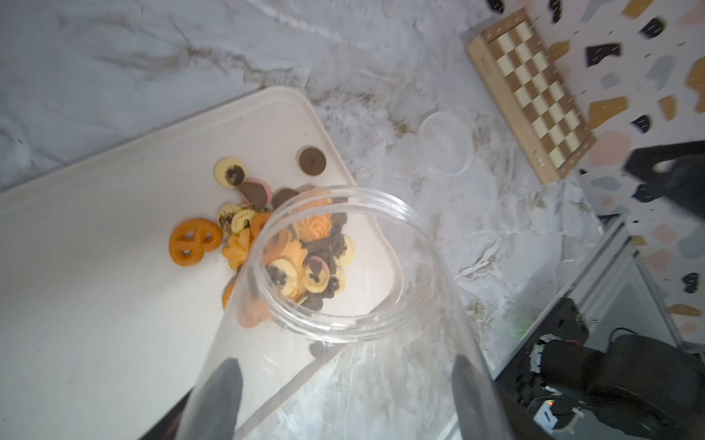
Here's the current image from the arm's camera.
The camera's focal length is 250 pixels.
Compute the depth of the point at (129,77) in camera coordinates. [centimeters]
It's roughly 23.8 centimeters from the lens.
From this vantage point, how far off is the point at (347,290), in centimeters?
About 27.8 centimeters from the camera.
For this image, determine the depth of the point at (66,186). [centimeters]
Estimated at 21.1 centimeters.
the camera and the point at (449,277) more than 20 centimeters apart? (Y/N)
Y
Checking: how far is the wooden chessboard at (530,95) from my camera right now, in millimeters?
The wooden chessboard at (530,95) sits about 372 millimeters away.
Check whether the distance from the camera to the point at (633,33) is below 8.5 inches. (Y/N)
N
